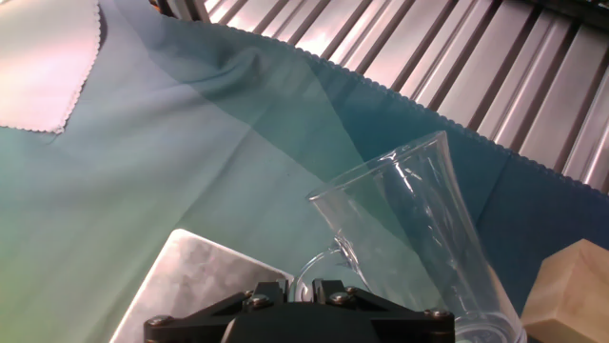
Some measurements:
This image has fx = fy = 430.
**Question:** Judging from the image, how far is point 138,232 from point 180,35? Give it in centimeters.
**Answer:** About 18.6 centimeters, straight-line.

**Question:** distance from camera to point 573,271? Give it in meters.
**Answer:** Estimated at 0.274 meters.

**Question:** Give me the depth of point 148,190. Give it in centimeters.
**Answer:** That's 38.9 centimeters.

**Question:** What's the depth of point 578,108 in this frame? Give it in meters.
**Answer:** 0.396 meters, roughly.

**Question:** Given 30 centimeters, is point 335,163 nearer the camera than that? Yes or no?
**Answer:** No

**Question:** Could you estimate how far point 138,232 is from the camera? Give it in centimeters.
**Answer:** That's 37.1 centimeters.

